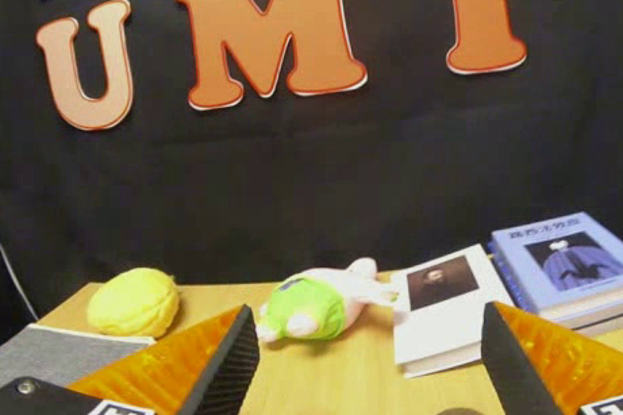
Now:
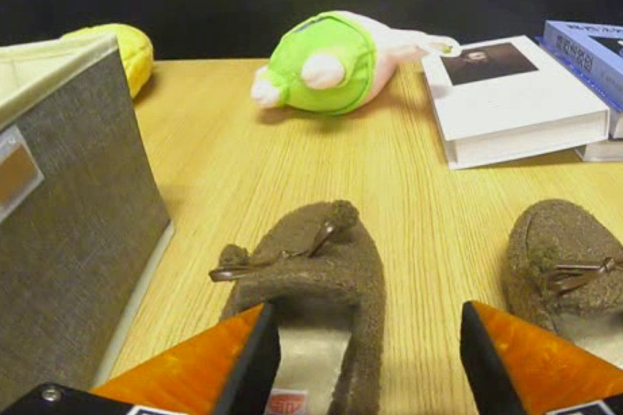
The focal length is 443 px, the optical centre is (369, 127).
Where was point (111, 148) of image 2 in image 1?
hidden
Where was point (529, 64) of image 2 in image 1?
[472, 281]
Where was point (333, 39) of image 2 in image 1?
[306, 299]
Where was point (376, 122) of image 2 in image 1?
[355, 342]
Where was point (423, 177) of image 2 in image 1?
[384, 386]
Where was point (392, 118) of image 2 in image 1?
[367, 337]
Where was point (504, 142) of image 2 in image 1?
[440, 359]
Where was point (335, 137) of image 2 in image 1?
[323, 358]
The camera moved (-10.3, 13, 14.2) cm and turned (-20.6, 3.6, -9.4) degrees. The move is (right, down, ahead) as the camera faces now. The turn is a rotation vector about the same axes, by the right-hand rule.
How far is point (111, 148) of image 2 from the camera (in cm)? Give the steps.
Same point in image 1: hidden, so can't triangulate
Depth by eye: about 22.7 cm
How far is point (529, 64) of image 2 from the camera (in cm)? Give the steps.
Same point in image 1: (472, 281)
Lens distortion: too large to triangulate
Depth by eye: about 49.3 cm
